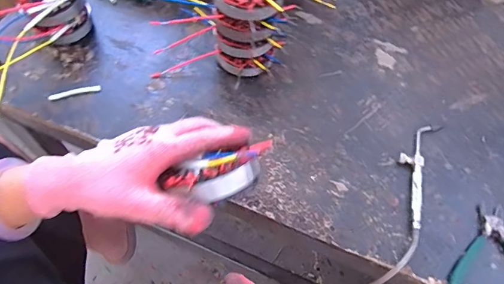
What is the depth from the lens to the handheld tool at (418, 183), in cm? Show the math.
Edges: (433, 127), (412, 227)
Physical size across the line of sight ≈ 13.8 cm
Size in pixels = √((433 − 412)² + (227 − 127)²) = 102 px
Focal length ≈ 370 px
Depth = focal length × physical size / size in pixels = 370 × 13.8 / 102 = 50.1 cm
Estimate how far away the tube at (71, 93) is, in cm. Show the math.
Edges: (47, 98), (101, 87)
Physical size across the line of sight ≈ 7.7 cm
Size in pixels = √((101 − 47)² + (98 − 87)²) = 55 px
Depth = focal length × physical size / size in pixels = 370 × 7.7 / 55 = 51.8 cm
